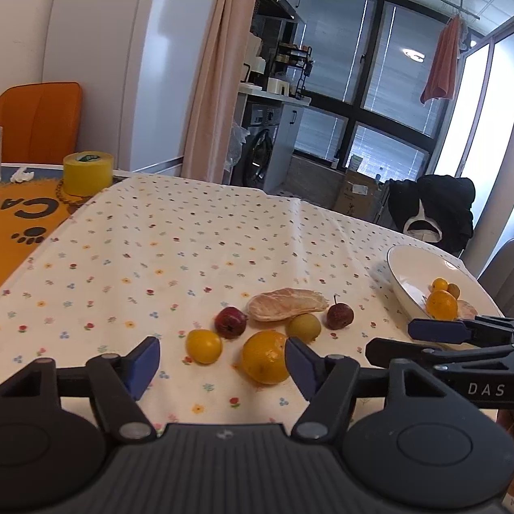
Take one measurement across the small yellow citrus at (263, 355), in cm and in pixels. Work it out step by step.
Real size ≈ 3.8 cm
Edge pixels: (262, 330), (266, 384)
Size in the image = √((266 - 262)² + (384 - 330)²) = 54 px
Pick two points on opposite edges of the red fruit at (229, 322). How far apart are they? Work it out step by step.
Real size ≈ 2.4 cm
Edge pixels: (218, 314), (243, 332)
Size in the image = √((243 - 218)² + (332 - 314)²) = 31 px
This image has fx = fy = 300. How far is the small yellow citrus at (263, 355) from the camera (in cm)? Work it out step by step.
Distance from the camera = focal length · real size / size in the image = 300 · 3.8 / 54 = 21.1 cm
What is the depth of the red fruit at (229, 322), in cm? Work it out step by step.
Distance from the camera = focal length · real size / size in the image = 300 · 2.4 / 31 = 23.2 cm
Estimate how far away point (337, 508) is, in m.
0.036
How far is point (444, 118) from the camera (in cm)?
185.6
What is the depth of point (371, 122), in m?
2.238
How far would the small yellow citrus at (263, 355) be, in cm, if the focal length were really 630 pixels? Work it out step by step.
Distance from the camera = focal length · real size / size in the image = 630 · 3.8 / 54 = 44.3 cm
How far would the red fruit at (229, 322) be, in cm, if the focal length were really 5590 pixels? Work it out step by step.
Distance from the camera = focal length · real size / size in the image = 5590 · 2.4 / 31 = 432.8 cm
